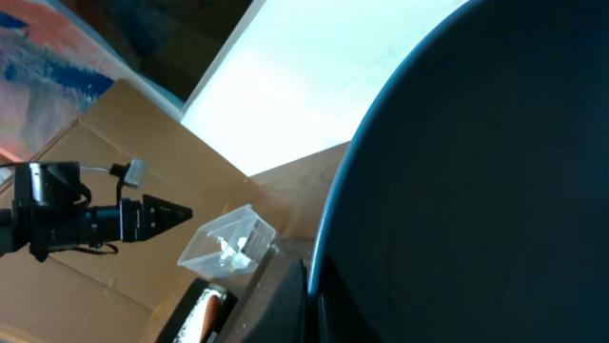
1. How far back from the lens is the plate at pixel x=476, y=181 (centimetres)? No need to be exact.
13cm.
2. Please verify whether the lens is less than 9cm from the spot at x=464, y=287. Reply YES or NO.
NO.
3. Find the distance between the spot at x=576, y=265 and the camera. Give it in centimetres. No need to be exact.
14cm.
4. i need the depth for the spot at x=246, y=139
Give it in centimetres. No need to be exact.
105cm.
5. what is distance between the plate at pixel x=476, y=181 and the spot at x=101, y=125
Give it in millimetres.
1215mm.
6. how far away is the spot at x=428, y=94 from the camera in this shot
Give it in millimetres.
108mm.
